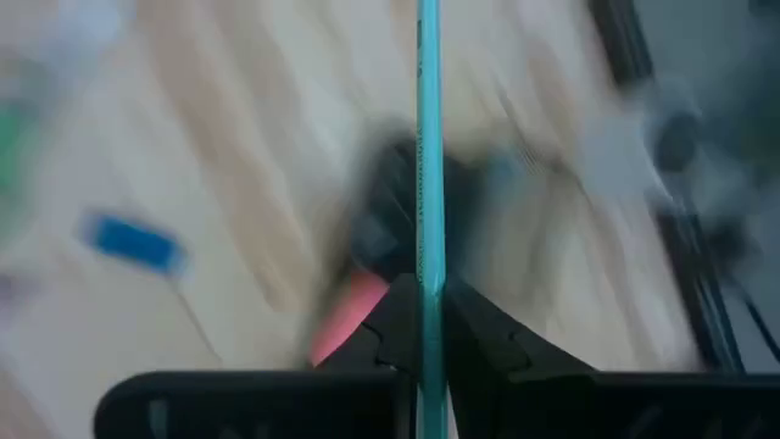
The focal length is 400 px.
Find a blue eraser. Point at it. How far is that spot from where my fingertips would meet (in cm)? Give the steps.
Where the fingertips would meet: at (430, 289), depth ≈ 10.9 cm
Blue eraser: at (126, 239), depth ≈ 23.7 cm
Forward = object depth - fingertip depth = 23.7 - 10.9 = 12.8 cm
Right of the fingertips ≈ -17.1 cm
Down from the fingertips ≈ -0.8 cm
Straight-line distance = √(forward² + right² + down²) = √(12.8² + (-17.1)² + (-0.8)²) = 21.4 cm
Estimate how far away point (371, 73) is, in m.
0.306
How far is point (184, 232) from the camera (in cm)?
25.4
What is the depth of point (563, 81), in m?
0.383
